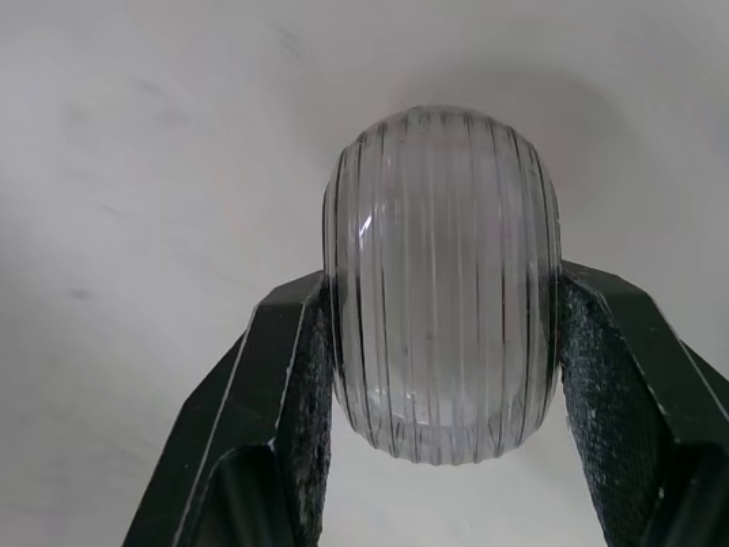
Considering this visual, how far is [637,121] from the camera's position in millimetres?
122

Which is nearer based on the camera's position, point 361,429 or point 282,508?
point 282,508

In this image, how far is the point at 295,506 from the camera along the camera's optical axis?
2.64 inches

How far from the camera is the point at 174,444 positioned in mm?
63

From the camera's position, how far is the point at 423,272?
8.6 centimetres

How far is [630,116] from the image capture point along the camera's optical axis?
12.2cm

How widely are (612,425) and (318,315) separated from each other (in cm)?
4.6

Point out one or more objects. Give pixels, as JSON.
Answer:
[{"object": "clear ribbed lid", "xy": [439, 287]}]

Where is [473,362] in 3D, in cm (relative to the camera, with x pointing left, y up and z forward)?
(-1.8, -1.5, 8.7)

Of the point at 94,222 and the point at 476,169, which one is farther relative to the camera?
the point at 94,222

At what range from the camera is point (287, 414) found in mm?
66

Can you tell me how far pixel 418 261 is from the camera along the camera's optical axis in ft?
0.281

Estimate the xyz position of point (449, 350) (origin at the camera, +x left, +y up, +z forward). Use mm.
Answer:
(-14, -13, 87)

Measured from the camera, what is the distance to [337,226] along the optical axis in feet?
0.303

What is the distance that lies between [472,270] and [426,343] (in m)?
0.014

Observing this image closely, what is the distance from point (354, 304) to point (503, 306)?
0.081 feet

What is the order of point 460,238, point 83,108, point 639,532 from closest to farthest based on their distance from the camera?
point 639,532 → point 460,238 → point 83,108
